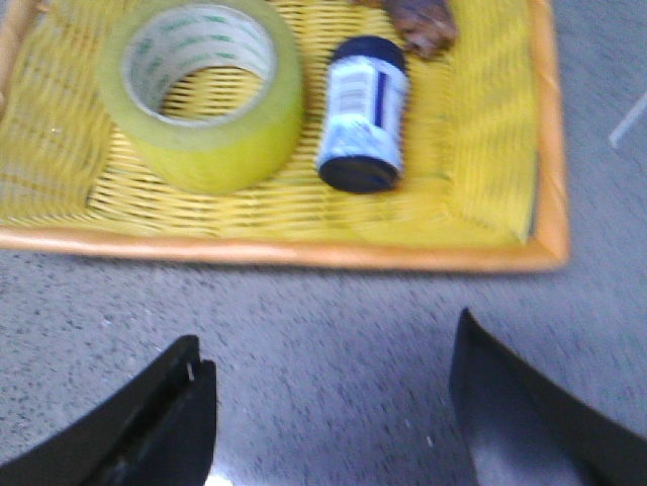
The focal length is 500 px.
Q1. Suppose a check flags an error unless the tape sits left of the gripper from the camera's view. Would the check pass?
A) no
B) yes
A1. B

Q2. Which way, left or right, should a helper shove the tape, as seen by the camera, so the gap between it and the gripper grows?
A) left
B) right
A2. A

